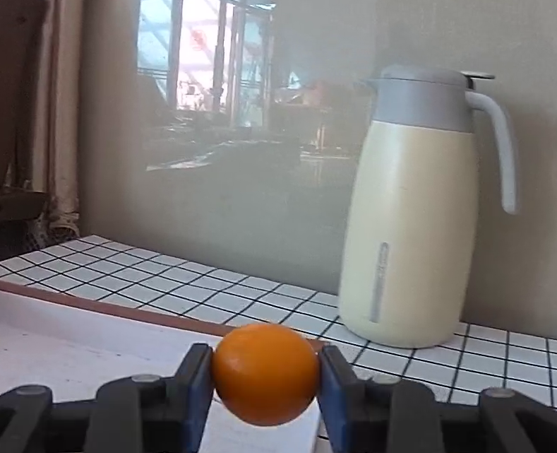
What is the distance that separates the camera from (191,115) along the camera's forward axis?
2.444 feet

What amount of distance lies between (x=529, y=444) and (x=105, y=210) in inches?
33.03

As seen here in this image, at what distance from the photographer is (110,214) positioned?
0.838 m

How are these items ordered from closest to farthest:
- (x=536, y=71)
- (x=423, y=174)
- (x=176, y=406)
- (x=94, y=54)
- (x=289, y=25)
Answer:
(x=176, y=406), (x=423, y=174), (x=536, y=71), (x=289, y=25), (x=94, y=54)

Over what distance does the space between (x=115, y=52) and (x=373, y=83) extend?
0.423 meters

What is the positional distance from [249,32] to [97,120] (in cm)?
30.5

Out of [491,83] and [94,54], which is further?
[94,54]

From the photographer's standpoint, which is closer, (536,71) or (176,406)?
(176,406)

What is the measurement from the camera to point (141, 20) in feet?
2.480

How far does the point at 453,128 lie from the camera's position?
47.5 centimetres

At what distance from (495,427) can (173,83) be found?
0.740 metres

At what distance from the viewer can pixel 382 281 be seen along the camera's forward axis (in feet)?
1.643

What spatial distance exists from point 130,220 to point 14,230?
194 millimetres

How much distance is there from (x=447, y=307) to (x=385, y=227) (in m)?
0.105

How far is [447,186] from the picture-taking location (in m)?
0.481

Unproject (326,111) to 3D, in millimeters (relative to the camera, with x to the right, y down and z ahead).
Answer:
(61, -146, 657)

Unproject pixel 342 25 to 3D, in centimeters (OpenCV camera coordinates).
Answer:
(8.1, -25.3, 62.9)

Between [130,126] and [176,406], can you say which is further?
[130,126]

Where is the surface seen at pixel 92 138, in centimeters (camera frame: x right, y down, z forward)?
(-30.8, -14.6, 83.4)

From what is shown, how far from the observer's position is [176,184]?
77.4 cm

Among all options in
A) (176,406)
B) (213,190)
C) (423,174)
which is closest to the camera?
(176,406)

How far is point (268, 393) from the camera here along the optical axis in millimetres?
128

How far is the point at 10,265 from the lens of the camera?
635 mm
